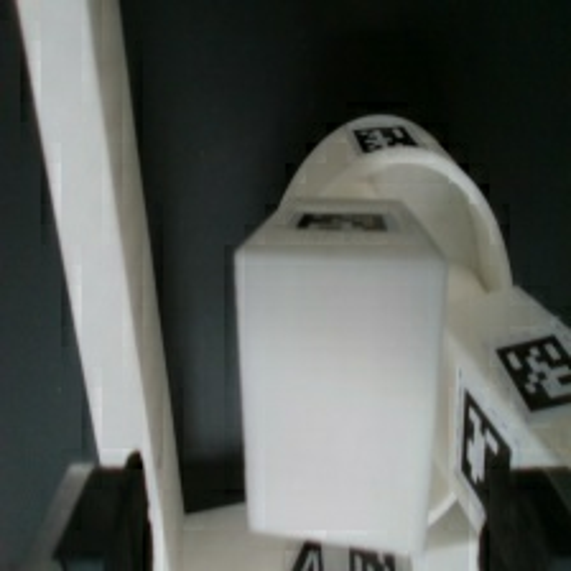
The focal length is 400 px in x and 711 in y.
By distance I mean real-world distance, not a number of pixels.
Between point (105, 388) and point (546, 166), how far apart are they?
0.621 ft

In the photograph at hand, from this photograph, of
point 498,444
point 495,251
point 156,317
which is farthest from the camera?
point 156,317

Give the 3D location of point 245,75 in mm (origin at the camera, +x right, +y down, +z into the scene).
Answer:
(-17, -45, 157)

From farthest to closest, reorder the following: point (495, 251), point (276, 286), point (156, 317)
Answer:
point (156, 317) > point (495, 251) > point (276, 286)

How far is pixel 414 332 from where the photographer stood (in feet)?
0.226

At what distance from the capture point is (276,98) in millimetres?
160

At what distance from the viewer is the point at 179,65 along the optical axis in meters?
0.155

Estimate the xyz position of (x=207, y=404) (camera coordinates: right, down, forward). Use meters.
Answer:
(-0.039, 0.033, 0.192)

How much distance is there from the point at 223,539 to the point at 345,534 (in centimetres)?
13.1

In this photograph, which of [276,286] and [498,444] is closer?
[276,286]

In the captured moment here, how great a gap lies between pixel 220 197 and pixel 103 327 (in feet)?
0.174

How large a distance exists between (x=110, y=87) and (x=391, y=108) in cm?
10.6

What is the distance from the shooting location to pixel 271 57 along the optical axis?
157 millimetres

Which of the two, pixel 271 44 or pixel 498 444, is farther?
pixel 271 44

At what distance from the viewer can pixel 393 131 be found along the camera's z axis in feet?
0.512

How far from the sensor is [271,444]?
3.08 inches

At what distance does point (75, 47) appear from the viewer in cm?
12.3

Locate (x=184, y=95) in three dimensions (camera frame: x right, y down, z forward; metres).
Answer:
(-0.041, -0.041, 0.157)

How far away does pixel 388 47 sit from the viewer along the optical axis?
0.159 meters

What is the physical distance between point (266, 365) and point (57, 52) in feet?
0.312

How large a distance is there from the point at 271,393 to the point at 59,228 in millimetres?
97

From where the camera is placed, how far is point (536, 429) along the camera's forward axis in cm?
11.4

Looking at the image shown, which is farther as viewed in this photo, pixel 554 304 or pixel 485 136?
pixel 554 304
